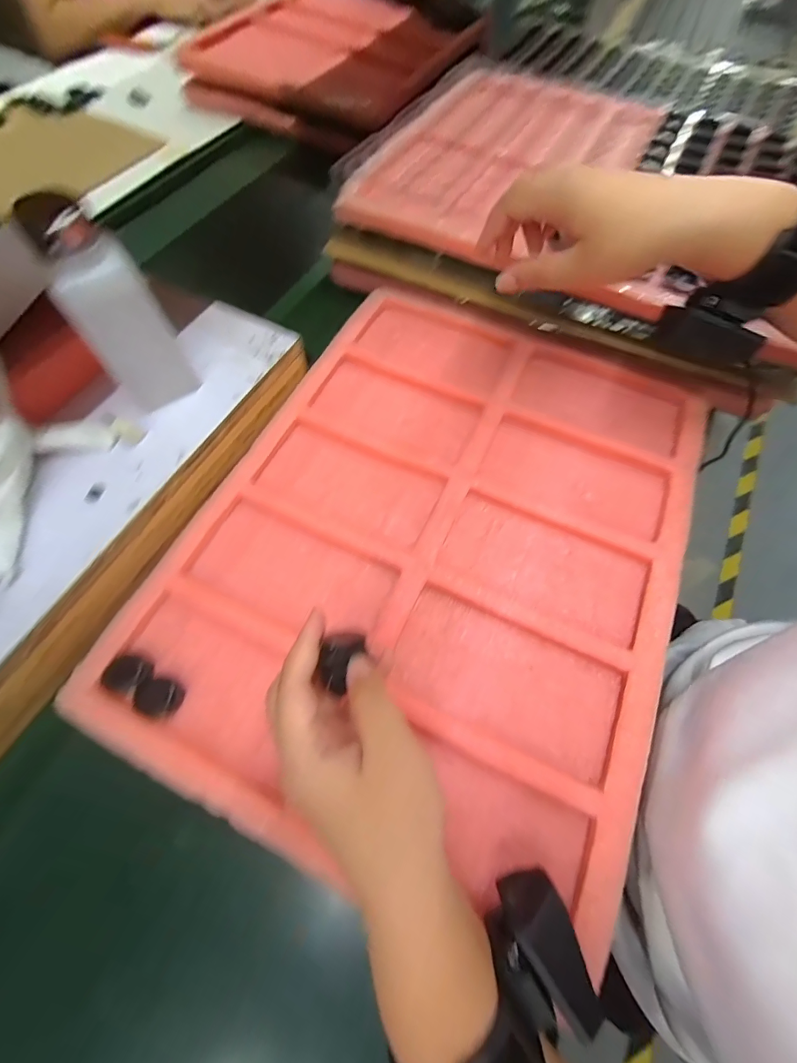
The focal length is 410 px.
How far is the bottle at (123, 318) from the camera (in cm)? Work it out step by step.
Opposite edges: (60, 232), (177, 401)
True size ≈ 15.1 cm
Size in pixels = sqrt((177 - 60)^2 + (401 - 232)^2) = 206 px
Depth = focal length * true size / size in pixels = 410 * 15.1 / 206 = 30.1 cm
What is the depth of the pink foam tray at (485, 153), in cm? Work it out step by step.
Opposite edges: (334, 215), (664, 113)
True size ≈ 40.1 cm
Size in pixels = sqrt((664 - 334)^2 + (215 - 113)^2) = 345 px
Depth = focal length * true size / size in pixels = 410 * 40.1 / 345 = 47.7 cm
